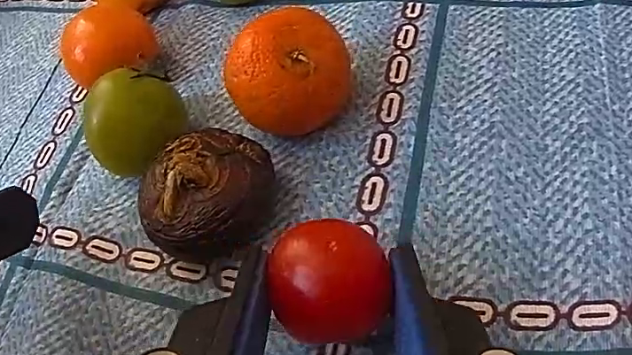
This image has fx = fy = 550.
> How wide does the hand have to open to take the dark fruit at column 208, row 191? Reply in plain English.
0.039 m, roughly.
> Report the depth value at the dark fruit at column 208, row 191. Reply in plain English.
Roughly 0.143 m from the viewpoint.
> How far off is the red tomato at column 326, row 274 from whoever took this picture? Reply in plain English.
Looks like 0.107 m.
